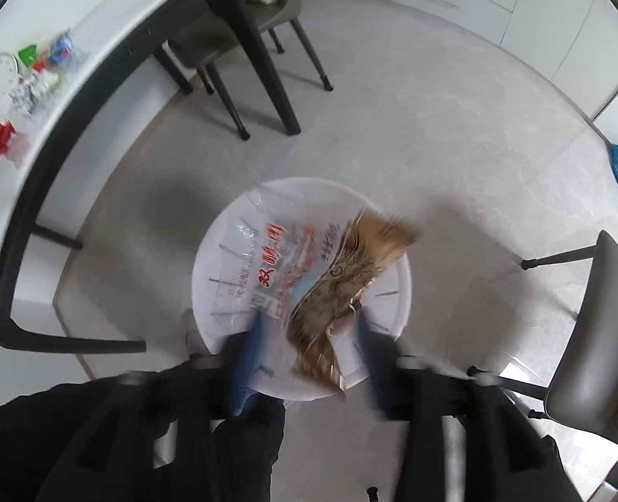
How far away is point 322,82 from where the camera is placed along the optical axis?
0.98m

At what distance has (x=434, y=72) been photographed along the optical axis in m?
0.93

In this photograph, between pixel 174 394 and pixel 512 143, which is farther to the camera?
pixel 512 143

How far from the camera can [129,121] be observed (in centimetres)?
99.3

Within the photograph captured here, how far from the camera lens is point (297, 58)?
1047mm

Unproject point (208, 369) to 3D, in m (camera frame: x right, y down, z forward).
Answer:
(-0.033, 0.039, 0.076)

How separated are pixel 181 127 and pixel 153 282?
739mm

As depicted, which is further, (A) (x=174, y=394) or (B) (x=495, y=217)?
(B) (x=495, y=217)

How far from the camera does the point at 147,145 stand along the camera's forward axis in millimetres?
1069

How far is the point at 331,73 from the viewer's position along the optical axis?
3.254ft

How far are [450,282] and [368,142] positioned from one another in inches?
22.46

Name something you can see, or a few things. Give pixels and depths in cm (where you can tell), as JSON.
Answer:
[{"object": "bin", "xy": [209, 275]}, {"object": "clear-and-brown printed wrapper", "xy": [310, 275]}, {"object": "table", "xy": [250, 33], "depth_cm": 46.8}]

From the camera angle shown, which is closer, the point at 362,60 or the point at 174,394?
the point at 174,394

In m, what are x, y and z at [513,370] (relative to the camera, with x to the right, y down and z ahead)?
(0.729, 0.429, 0.641)

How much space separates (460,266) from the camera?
754 mm

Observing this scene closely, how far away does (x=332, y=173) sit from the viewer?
88.0 cm

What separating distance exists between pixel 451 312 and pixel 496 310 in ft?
0.60

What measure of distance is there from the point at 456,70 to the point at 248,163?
44.56 inches
